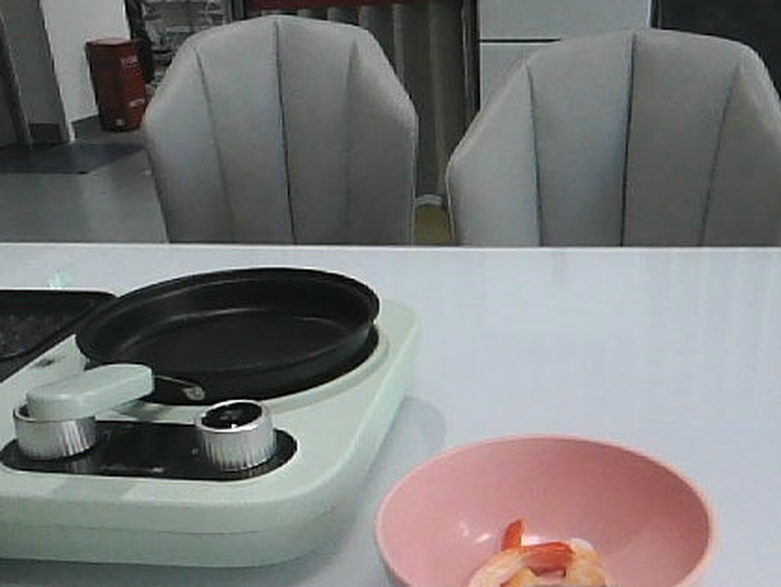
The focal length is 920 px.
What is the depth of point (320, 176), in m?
1.746
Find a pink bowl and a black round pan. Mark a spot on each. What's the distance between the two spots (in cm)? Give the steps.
Pink bowl: at (595, 490), depth: about 41.0 cm
Black round pan: at (243, 331), depth: about 55.4 cm
Gap in the image plane: about 21.1 cm
Depth gap = 55.4 - 41.0 = 14.4 cm
Distance = sqrt(gap in the image plane^2 + depth gap^2) = sqrt(21.1^2 + 14.4^2) = 25.5 cm
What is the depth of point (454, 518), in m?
0.401
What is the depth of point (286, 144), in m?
1.744
